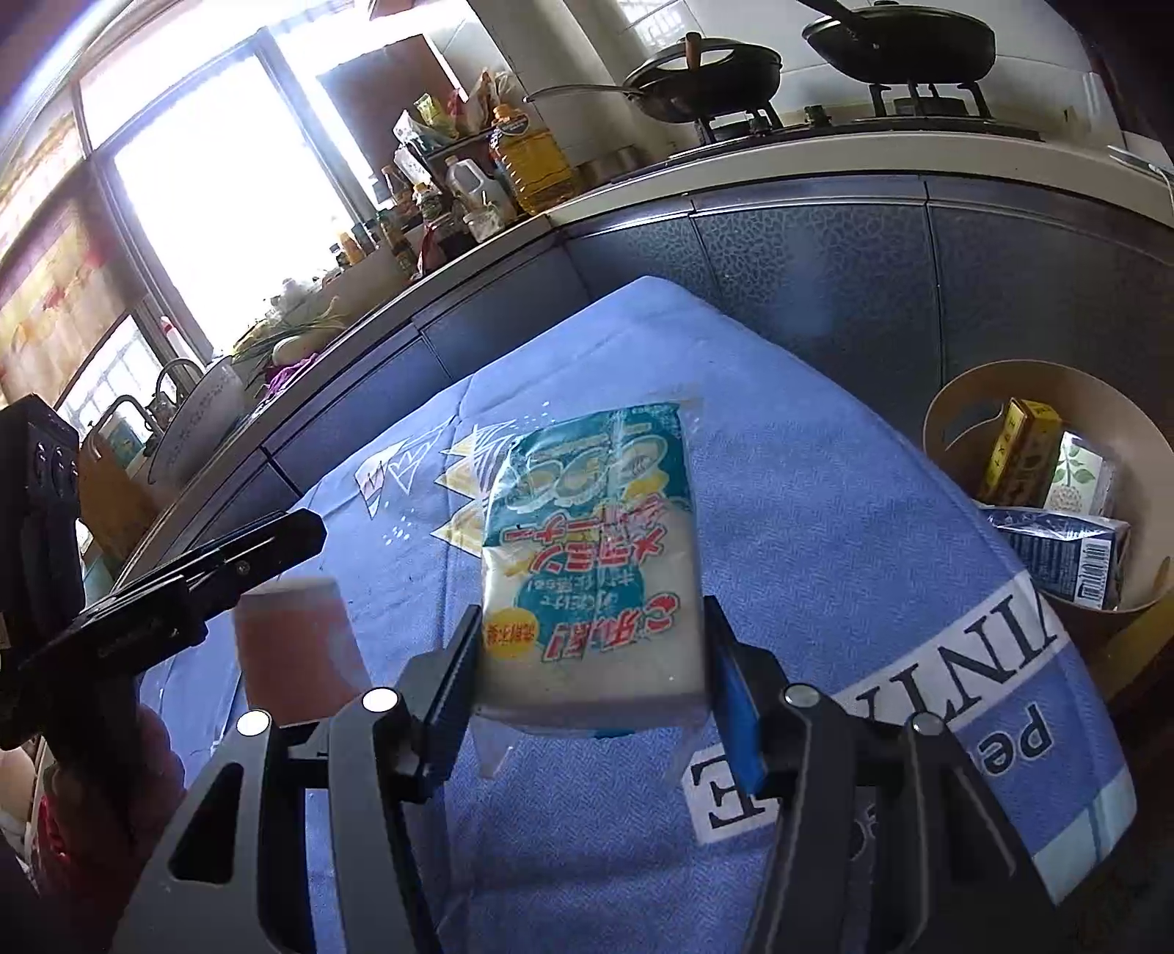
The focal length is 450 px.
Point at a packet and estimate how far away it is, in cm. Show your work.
Position in the image: (588, 529)
Edges: (482, 574), (701, 567)
Span in the image = sqrt((701 - 482)^2 + (574 - 567)^2) = 219 px
True span ≈ 5.8 cm
Depth = focal length * true span / span in the image = 450 * 5.8 / 219 = 11.9 cm
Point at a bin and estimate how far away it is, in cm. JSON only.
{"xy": [954, 412], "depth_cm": 23.5}
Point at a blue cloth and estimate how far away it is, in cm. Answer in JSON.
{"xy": [844, 514], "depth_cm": 16.9}
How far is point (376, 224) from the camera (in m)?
1.074
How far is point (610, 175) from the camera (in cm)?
97.7
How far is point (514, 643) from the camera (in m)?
0.104
